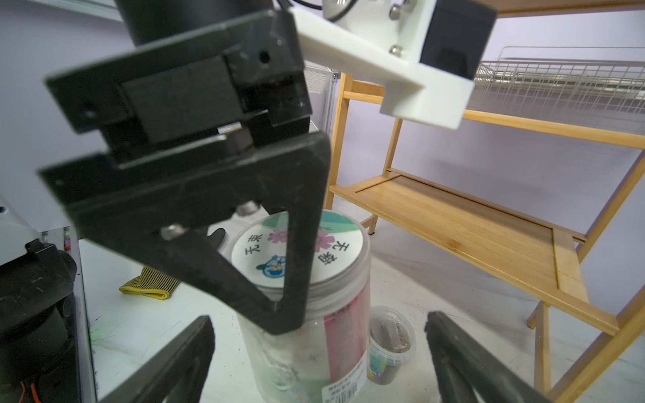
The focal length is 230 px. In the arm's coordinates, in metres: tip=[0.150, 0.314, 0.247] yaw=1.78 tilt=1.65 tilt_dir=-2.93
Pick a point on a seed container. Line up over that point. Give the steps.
Seed container: pixel (314, 356)
Going straight down, the gripper lands at: (312, 378)
Offset right in the image ≈ 0.000 m
Offset up in the image ≈ 0.004 m
Image right, in the arm's axes = (cos(yaw), sin(yaw)) = (cos(1.78), sin(1.78)) = (-0.208, 0.978)
Image up, in the arm's axes = (-sin(yaw), cos(yaw)) = (-0.978, -0.208)
Move = offset right * image right + offset up * image up = 0.000 * (-0.208, 0.978) + 0.004 * (-0.978, -0.208) = (-0.004, -0.001) m
Target = tip + move = (0.150, 0.314) + (-0.004, -0.001) = (0.146, 0.313) m
Distance to move = sqrt((-0.004)^2 + (-0.001)^2) = 0.004 m
Already lined up (within 0.02 m)? 0.004 < 0.02, so yes
